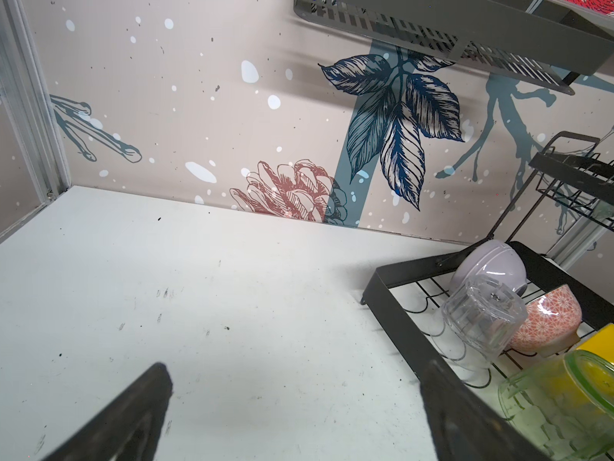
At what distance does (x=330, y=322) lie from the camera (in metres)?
0.379

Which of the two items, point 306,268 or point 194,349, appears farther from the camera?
point 306,268

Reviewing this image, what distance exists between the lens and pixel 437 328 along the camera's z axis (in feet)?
1.375

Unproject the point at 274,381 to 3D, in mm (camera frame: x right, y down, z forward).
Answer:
(-38, 160, 297)

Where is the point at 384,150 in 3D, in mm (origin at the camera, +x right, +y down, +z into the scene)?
(160, -156, 548)

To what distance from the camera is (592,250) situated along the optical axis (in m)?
0.682

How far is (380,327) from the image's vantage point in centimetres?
39.3

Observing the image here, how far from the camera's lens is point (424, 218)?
0.649 m

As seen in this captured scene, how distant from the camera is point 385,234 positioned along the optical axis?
604 mm

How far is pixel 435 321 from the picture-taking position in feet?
1.407

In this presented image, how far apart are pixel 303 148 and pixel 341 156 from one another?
0.082 m

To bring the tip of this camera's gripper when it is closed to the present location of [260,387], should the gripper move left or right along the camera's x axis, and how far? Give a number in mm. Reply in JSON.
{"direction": "left", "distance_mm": 47}

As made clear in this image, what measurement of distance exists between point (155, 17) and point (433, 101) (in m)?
0.499

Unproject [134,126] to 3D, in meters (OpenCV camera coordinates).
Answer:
(-0.321, -0.180, 0.460)

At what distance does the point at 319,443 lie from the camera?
0.865ft

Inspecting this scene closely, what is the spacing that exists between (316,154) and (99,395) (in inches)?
18.53

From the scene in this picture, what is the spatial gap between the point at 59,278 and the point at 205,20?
1.343ft

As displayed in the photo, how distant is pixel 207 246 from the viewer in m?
0.431

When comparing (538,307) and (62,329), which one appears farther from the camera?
(538,307)

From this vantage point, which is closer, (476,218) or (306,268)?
(306,268)

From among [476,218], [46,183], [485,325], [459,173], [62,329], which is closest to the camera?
[62,329]

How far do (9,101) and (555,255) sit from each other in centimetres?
121.8

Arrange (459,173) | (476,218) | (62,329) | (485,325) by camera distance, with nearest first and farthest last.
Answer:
(62,329)
(485,325)
(459,173)
(476,218)

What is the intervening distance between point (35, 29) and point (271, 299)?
1.726 feet

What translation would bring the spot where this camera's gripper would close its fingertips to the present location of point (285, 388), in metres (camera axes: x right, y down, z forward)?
(-0.019, 0.117, 0.199)

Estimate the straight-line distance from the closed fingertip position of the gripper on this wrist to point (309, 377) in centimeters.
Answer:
24.4

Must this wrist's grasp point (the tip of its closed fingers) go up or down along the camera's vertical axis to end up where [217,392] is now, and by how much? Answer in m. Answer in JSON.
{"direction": "down", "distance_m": 0.111}
